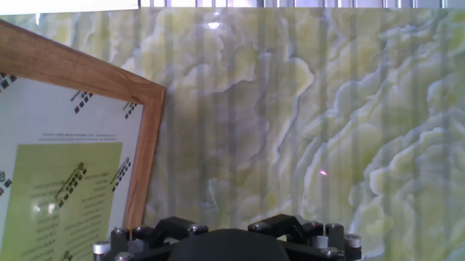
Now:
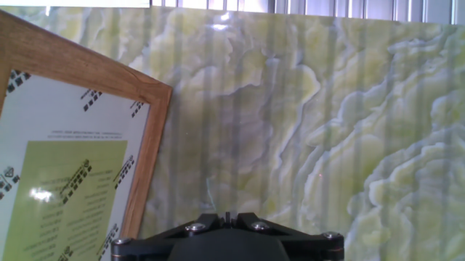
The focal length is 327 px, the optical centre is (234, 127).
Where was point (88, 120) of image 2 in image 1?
[80, 122]
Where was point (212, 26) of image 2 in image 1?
[202, 24]
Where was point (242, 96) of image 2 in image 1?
[236, 92]
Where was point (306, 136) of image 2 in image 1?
[302, 129]
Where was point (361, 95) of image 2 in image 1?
[356, 84]
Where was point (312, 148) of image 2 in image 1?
[310, 140]
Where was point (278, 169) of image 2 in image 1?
[277, 163]
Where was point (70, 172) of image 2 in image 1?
[65, 175]
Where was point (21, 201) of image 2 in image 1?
[14, 206]
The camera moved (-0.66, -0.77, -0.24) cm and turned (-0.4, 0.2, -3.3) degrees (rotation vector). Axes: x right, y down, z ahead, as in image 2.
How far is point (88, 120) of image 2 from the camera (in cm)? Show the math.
Same point in image 1: (80, 122)
Lens distortion: small
With the camera's turn undone = (80, 122) rotated by (0.4, -0.2, 3.3) degrees = (79, 111)
Shift in x = 79 - 88 = -9 px, too small to triangulate
Depth: about 28.5 cm
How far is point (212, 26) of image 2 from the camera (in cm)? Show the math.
Same point in image 1: (202, 24)
Lens distortion: small
With the camera's turn undone = (202, 24) rotated by (0.4, -0.2, 3.3) degrees = (207, 20)
Shift in y = 20 - 26 = -6 px, too small to triangulate
Depth: about 42.7 cm
